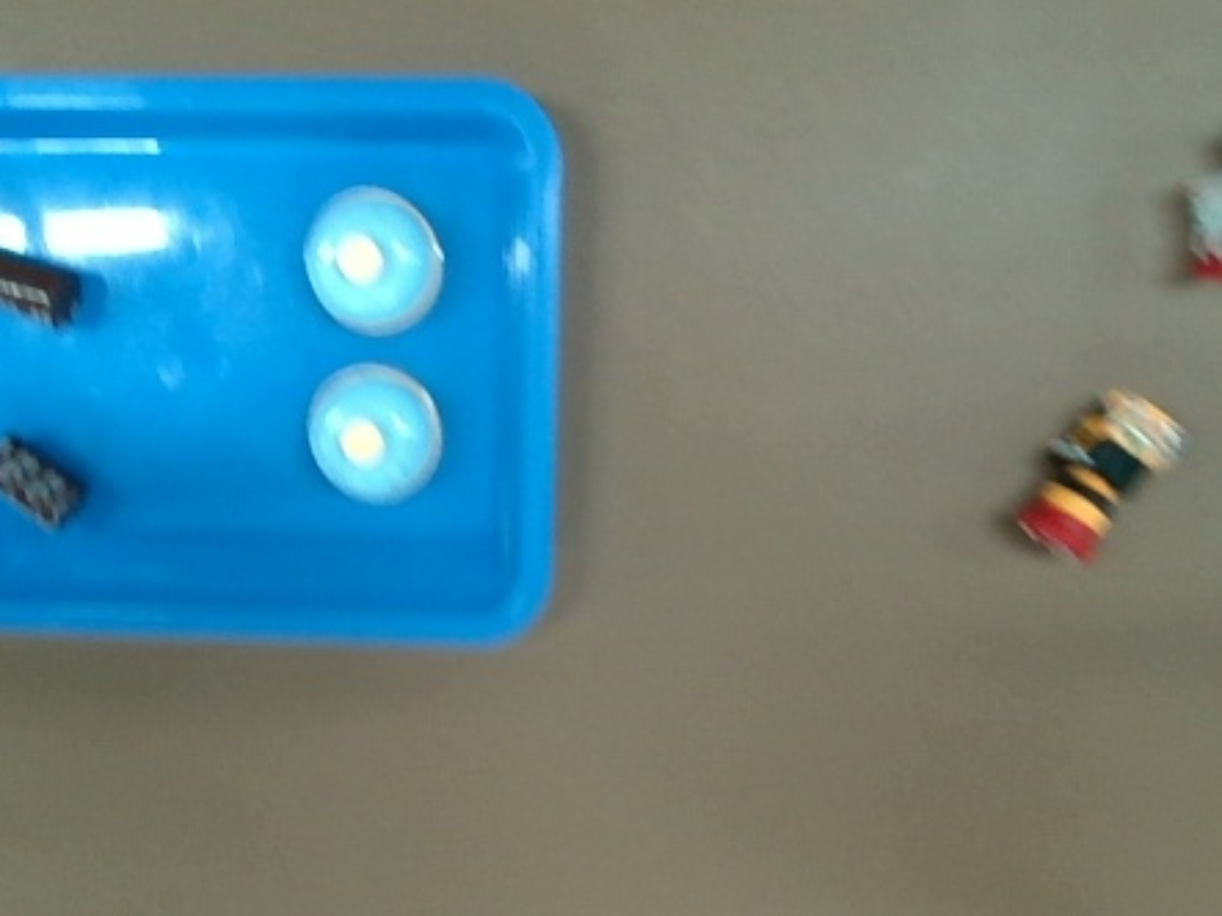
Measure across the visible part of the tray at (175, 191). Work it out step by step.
True size ≈ 26.4 cm
Edge pixels: (208, 78), (208, 635)
Size in the image = 635 - 78 = 557 px
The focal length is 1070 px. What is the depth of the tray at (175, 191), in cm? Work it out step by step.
Distance = focal length * true size / size in the image = 1070 * 26.4 / 557 = 50.7 cm
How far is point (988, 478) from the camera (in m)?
0.53
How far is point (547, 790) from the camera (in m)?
0.59
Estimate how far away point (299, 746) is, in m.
0.59
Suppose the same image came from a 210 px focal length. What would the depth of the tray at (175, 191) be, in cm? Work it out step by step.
Distance = focal length * true size / size in the image = 210 * 26.4 / 557 = 10.0 cm
